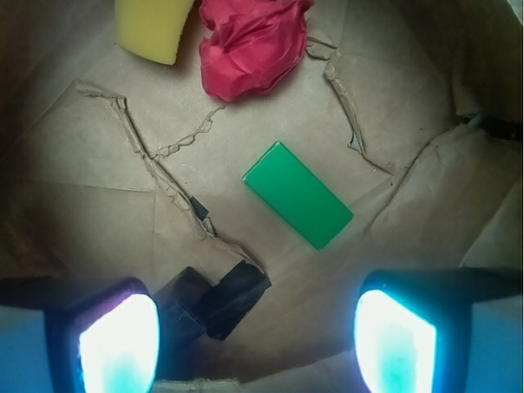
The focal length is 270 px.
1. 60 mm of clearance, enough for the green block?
yes
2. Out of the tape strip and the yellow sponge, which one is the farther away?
the tape strip
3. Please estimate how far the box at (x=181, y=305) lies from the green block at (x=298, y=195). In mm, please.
83 mm
